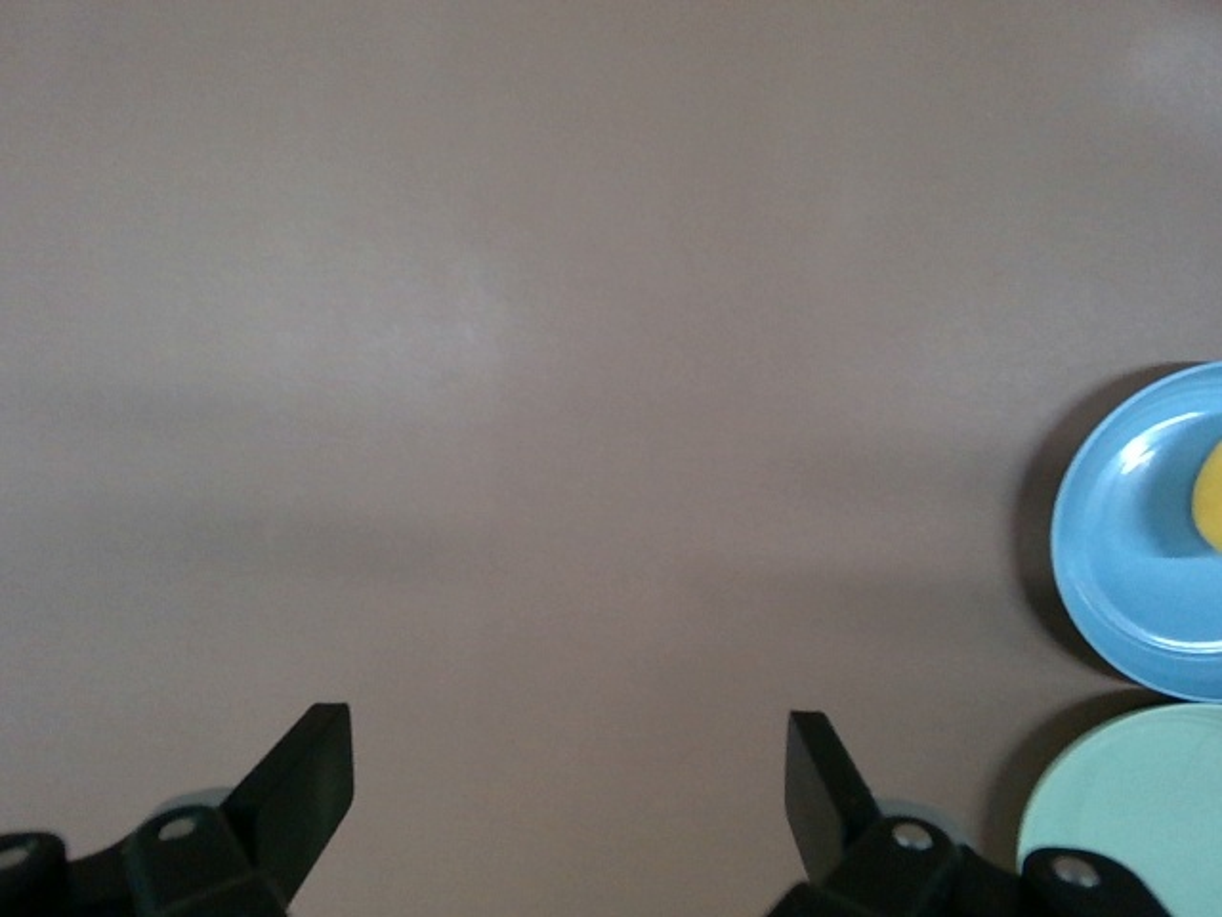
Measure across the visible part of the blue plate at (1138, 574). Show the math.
Physical size ≈ 16.4 cm
Edges: (1136, 396), (1136, 679)
Size in the image = 679 − 396 = 283 px
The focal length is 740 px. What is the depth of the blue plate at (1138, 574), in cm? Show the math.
Depth = focal length × physical size / size in the image = 740 × 16.4 / 283 = 42.9 cm
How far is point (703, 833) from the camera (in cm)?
48.5
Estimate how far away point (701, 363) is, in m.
0.456
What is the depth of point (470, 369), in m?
0.468
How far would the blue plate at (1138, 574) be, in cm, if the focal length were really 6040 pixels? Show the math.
Depth = focal length × physical size / size in the image = 6040 × 16.4 / 283 = 350.0 cm
